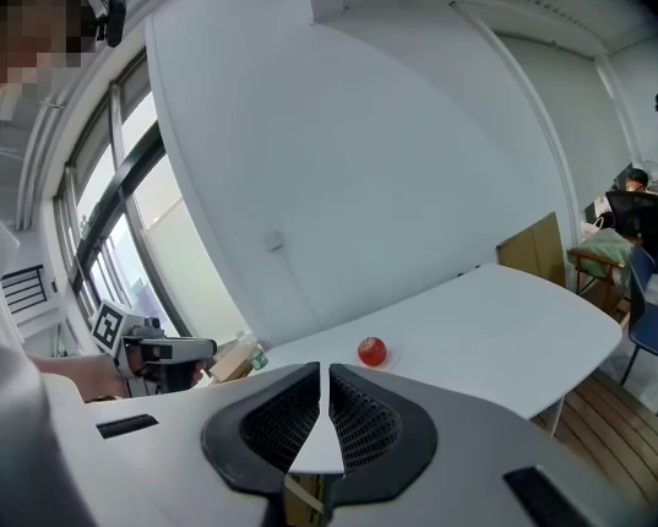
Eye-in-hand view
The range from the camera to the apple seen at (371, 351) is 44.7 cm.
The range from the camera to the surface at (440, 152) is 74.0 cm.
The range from the camera to the surface at (223, 205) is 85.3 cm.
